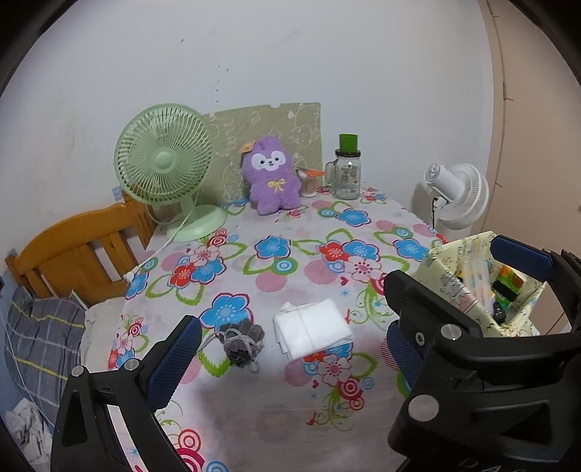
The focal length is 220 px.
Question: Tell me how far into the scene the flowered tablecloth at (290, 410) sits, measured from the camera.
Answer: Roughly 20.4 cm.

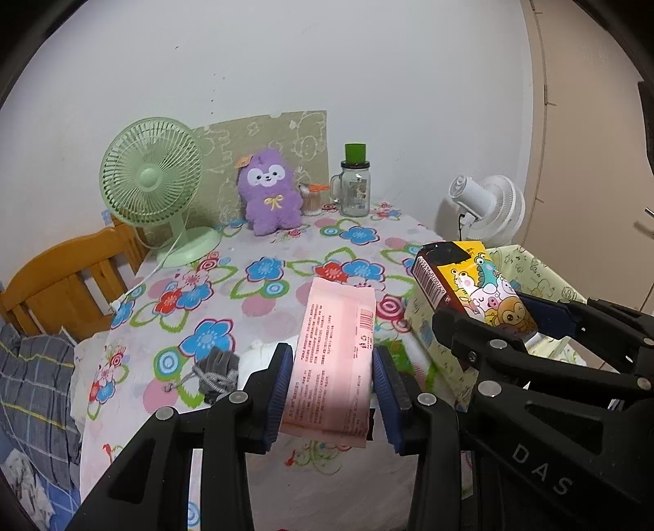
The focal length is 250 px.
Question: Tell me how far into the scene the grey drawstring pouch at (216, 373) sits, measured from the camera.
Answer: Roughly 22.8 cm.

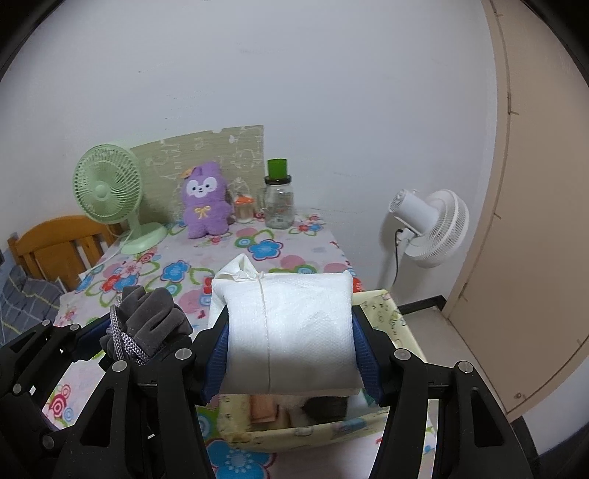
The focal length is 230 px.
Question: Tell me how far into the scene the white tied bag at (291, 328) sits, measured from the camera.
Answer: Roughly 10.0 cm.

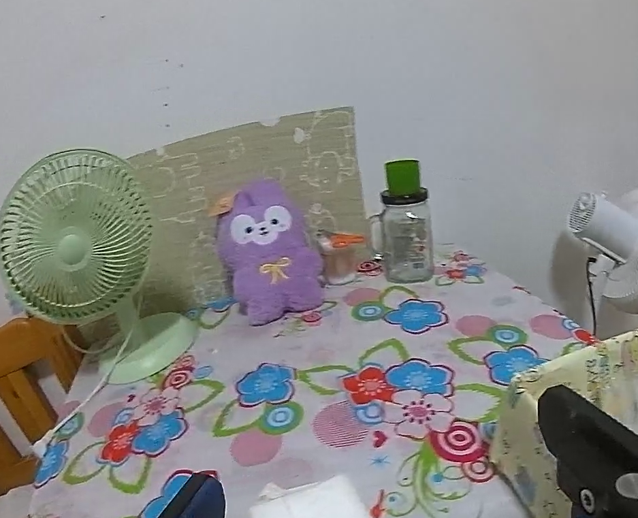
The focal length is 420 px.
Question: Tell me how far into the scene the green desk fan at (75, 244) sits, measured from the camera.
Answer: Roughly 42.9 cm.

